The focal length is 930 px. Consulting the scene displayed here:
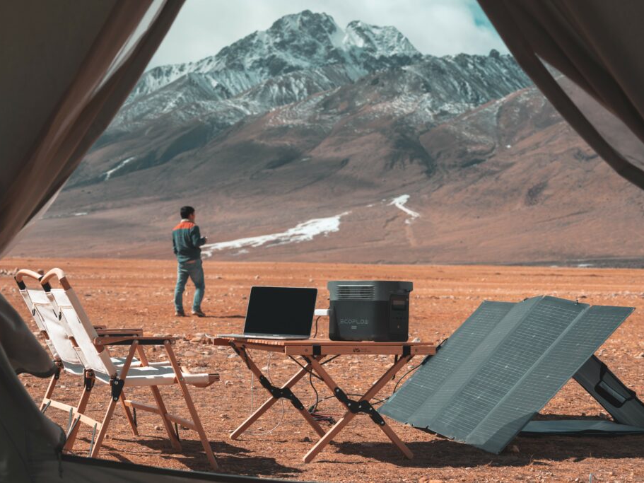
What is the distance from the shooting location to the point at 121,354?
10881 mm

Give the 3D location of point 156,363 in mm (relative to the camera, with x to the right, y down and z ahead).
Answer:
(-1155, 854, 6456)

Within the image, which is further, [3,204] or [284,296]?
[284,296]

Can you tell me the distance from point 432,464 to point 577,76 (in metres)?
2.59

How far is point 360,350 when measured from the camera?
5767 mm

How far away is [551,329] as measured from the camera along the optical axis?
22.2 feet

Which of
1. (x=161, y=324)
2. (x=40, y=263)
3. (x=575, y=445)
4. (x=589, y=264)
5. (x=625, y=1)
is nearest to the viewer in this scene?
(x=625, y=1)

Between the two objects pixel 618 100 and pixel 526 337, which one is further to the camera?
pixel 526 337

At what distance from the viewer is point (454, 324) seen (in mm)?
16901

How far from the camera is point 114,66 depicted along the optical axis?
194 inches

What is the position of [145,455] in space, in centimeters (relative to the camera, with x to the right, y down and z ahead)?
(-114, 139, 601)

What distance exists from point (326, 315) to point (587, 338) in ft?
6.21

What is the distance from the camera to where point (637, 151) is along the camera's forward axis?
492 centimetres

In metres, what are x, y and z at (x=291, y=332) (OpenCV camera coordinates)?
(-0.20, 0.60, 6.12)

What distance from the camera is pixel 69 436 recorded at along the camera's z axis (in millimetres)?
5455

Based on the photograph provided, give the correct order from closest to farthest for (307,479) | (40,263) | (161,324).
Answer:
(307,479), (161,324), (40,263)

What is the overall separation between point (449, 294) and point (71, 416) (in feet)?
72.1

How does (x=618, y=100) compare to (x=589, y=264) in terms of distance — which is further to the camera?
(x=589, y=264)

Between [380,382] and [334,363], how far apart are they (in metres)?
4.71

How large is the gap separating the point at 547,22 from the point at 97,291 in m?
22.5

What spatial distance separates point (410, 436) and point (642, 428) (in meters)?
1.73

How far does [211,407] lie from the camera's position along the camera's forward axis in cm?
791

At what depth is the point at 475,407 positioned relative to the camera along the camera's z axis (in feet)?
21.5
